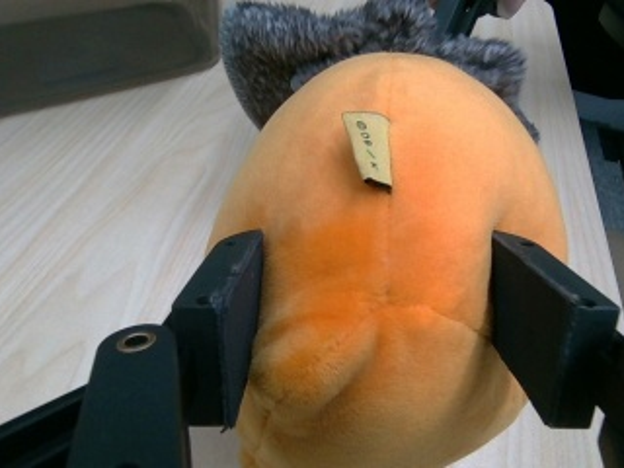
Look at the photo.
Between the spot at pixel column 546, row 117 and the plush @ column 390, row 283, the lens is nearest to the plush @ column 390, row 283.
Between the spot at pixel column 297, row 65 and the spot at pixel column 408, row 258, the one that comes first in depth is the spot at pixel column 408, row 258.
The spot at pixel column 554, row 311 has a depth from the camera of 7 centimetres.
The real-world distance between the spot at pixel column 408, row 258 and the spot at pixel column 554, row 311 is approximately 3 centimetres.
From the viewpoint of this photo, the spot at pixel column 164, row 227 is 22 centimetres away.
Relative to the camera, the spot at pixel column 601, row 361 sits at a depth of 7 centimetres.
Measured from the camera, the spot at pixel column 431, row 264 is 8 centimetres away.
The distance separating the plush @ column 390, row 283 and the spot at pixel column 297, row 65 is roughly 12 centimetres.
